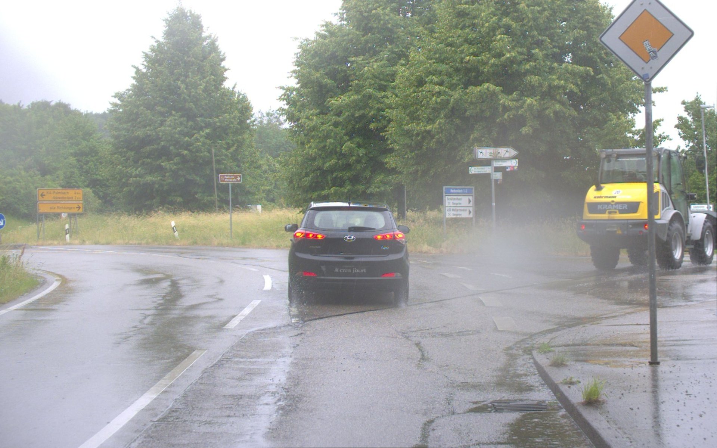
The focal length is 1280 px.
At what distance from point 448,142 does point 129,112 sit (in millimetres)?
31928

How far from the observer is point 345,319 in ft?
52.3

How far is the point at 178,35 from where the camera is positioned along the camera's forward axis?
68263mm

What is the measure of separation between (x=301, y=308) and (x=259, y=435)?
8706 mm

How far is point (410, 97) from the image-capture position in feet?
158

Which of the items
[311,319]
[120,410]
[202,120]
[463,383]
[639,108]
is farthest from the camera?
[202,120]

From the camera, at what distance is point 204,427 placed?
891 centimetres

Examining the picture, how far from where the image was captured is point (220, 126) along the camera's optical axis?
66684 millimetres

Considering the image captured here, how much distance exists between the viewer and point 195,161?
65.7 m

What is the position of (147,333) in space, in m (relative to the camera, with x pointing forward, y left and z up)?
(14.77, 2.41, -1.31)

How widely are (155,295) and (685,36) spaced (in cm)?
1123

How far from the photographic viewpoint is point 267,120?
68933 mm

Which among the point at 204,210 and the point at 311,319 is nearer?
the point at 311,319

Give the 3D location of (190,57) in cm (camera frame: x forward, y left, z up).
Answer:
(6754, 873, 850)

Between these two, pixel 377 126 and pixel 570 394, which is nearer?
pixel 570 394

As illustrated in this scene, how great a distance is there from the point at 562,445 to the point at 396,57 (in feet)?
135

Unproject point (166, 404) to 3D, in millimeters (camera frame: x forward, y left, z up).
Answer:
(9808, 1451, -1411)

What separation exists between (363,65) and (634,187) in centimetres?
2690

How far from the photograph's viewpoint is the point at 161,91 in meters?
66.5

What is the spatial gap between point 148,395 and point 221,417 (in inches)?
45.3

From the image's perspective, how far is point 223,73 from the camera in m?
67.5

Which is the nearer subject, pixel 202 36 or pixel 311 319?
pixel 311 319

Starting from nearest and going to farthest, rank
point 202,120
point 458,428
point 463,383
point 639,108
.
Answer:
point 458,428 < point 463,383 < point 639,108 < point 202,120
